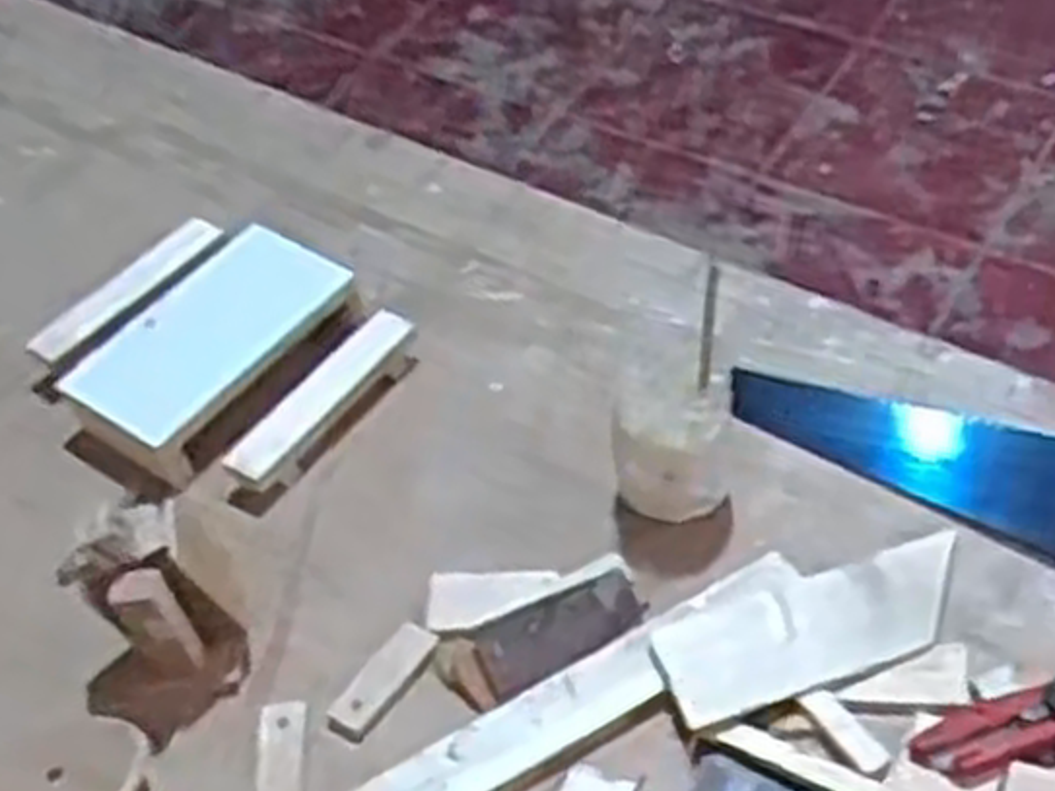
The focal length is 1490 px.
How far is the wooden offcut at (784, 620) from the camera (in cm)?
76.2
